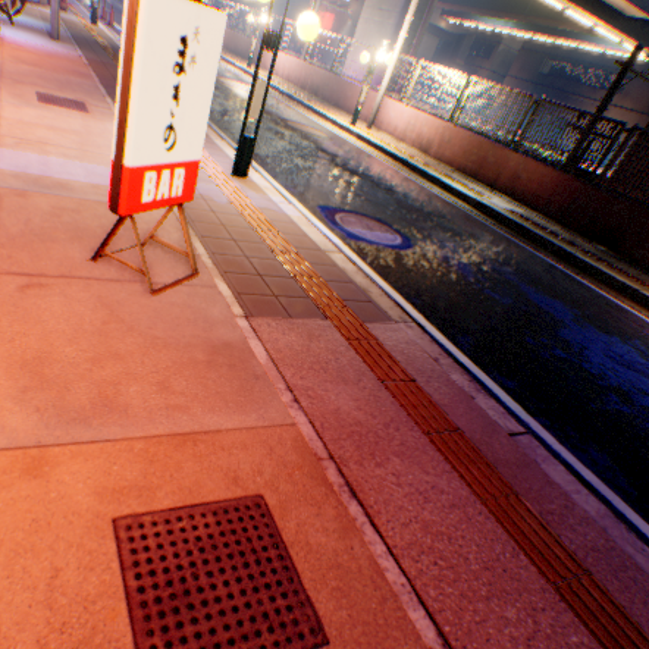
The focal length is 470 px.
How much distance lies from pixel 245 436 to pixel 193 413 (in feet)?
1.00

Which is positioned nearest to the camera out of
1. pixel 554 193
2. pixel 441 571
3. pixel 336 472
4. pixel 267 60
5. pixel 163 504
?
pixel 163 504

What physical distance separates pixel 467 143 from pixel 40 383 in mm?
14448

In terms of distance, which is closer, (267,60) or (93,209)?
(93,209)

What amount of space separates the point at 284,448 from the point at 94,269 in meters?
1.96

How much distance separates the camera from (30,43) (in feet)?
33.8

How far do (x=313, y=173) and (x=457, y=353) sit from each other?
19.3ft

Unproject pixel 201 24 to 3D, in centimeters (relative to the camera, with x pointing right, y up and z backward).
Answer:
(-74, 175, -291)

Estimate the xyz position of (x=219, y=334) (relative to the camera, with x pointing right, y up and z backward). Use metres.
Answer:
(-0.71, -0.07, -3.10)

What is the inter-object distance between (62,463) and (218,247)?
9.17 feet

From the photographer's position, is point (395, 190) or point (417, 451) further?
point (395, 190)

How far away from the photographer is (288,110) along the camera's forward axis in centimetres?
1653

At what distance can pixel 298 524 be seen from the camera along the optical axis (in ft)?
6.57

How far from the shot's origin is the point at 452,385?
3597mm

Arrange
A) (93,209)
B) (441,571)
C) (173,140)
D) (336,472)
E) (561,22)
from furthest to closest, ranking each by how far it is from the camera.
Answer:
(561,22)
(93,209)
(173,140)
(336,472)
(441,571)

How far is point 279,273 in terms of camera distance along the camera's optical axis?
4.28 metres

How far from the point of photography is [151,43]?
259 centimetres

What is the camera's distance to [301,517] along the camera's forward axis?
2042 millimetres

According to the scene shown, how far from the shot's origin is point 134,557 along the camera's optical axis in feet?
5.26

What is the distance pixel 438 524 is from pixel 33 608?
5.85 ft

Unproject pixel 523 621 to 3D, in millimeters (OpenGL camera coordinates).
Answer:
(848, -1284, -1993)

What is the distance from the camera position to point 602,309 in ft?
25.7
